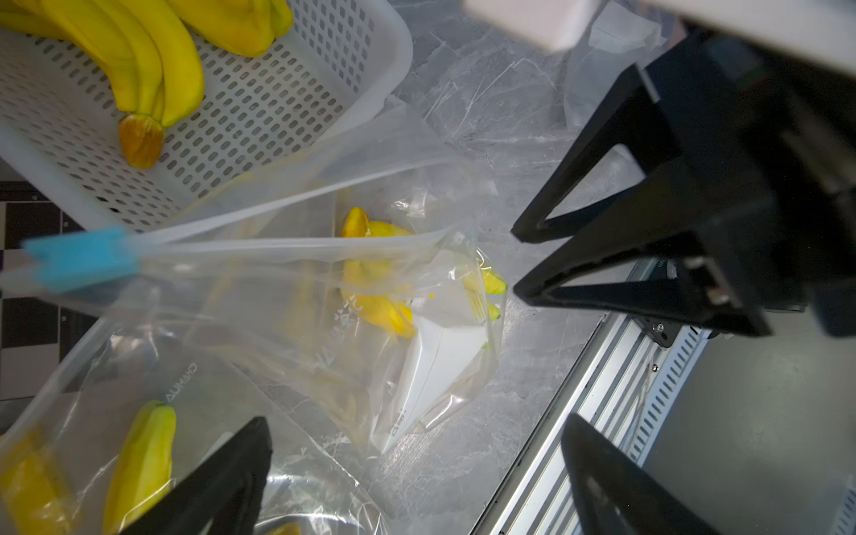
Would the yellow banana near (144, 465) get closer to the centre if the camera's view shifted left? yes
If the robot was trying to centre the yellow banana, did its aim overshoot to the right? yes
